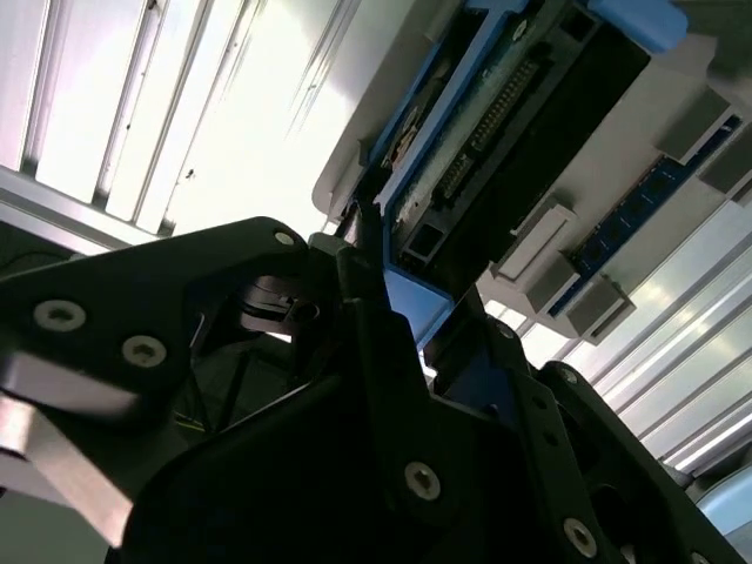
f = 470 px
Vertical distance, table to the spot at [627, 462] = 20 centimeters
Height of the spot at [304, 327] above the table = 17 centimeters
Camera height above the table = 26 centimeters
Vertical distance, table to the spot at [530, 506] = 21 centimeters
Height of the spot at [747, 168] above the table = 3 centimeters
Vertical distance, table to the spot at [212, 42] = 0 centimeters
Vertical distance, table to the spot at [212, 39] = 0 centimeters
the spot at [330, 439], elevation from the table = 21 centimeters
